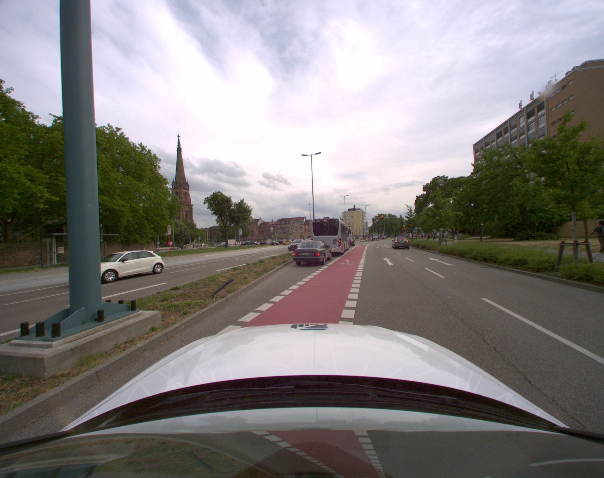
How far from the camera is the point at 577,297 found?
5.31m

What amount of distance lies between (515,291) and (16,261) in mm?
36038

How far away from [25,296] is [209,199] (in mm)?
37065

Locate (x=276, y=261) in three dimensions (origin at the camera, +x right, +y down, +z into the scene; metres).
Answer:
(-1.95, 1.55, 14.96)

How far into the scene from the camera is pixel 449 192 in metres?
66.8

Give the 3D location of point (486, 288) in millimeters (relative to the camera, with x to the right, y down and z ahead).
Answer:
(5166, 1430, 6463)

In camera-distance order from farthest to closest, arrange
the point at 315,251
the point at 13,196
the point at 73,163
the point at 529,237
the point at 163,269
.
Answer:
the point at 529,237, the point at 13,196, the point at 163,269, the point at 315,251, the point at 73,163

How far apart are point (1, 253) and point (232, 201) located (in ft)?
92.0

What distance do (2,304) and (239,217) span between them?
37.6 metres

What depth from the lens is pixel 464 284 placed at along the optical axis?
703 centimetres

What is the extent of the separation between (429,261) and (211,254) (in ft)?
82.1

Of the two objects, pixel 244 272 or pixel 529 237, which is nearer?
pixel 244 272

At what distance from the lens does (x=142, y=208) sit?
114 ft

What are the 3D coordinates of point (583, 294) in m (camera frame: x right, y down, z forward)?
(6.87, 1.38, 5.59)

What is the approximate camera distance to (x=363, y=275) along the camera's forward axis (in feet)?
30.0

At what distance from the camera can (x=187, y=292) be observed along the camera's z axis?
6345mm

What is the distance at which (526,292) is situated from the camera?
5.90 meters

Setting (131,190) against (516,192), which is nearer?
(516,192)

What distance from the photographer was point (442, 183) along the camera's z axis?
7240cm

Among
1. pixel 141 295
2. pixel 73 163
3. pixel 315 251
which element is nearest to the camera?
pixel 73 163

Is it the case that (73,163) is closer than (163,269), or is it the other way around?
(73,163)

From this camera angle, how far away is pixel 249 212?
45.9 m

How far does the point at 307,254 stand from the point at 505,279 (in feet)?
27.0
